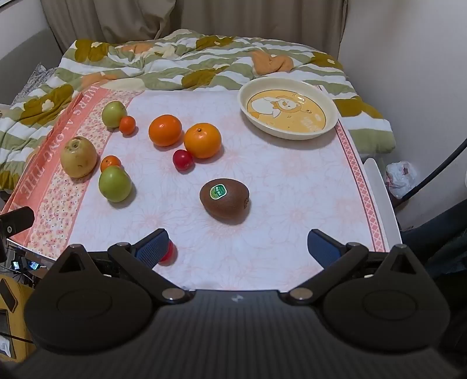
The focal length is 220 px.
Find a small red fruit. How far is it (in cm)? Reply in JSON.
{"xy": [182, 159], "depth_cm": 31.7}
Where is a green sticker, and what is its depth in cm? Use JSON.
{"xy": [218, 191], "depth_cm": 26.6}
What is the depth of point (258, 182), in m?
0.32
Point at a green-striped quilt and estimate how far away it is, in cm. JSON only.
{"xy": [187, 59], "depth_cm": 95.7}
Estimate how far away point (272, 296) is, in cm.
5.5
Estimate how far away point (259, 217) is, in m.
0.29
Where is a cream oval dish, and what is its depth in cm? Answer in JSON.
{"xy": [287, 108], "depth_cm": 42.5}
